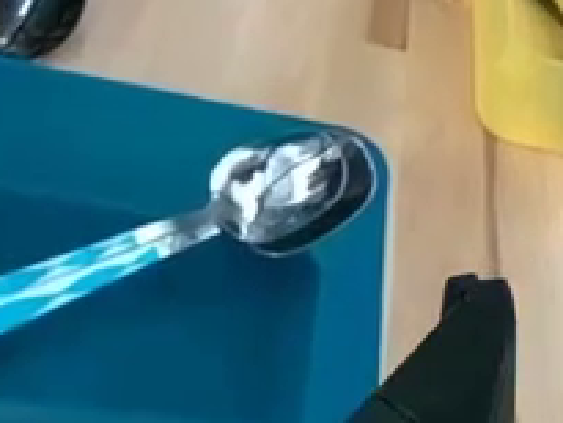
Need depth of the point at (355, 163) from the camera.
approximately 0.332 m
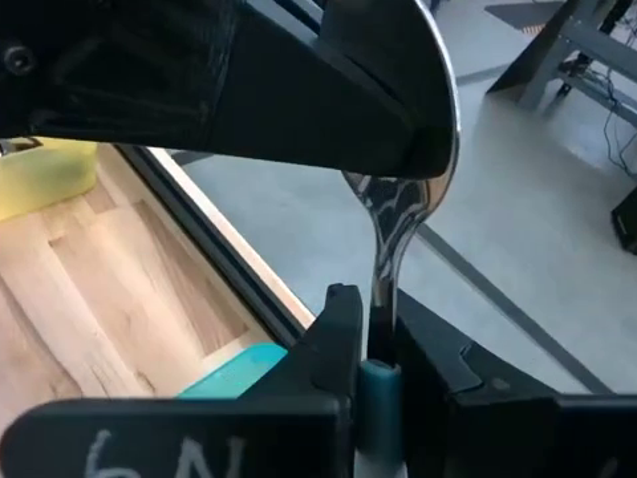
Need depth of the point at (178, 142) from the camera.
approximately 0.085 m
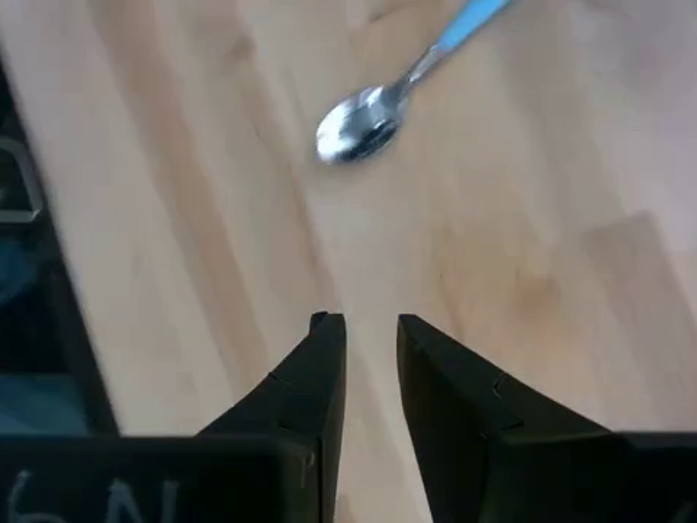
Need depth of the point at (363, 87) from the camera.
approximately 0.217 m
